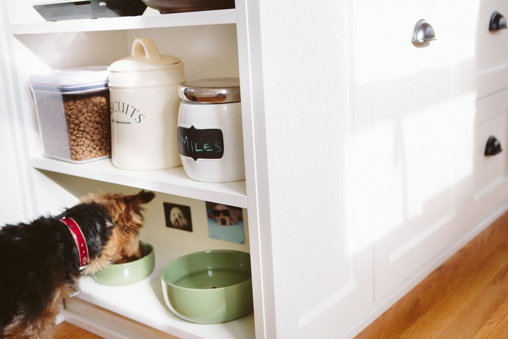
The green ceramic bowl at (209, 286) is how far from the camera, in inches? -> 65.6 in.
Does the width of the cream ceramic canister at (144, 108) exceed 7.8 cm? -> Yes.
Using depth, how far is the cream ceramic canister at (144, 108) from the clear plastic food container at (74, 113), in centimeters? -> 18.0 cm.
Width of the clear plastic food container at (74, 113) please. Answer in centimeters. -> 15.0 cm.
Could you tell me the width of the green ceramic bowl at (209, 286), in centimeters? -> 17.4 cm.
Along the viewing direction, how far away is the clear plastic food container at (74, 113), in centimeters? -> 161.9 cm.
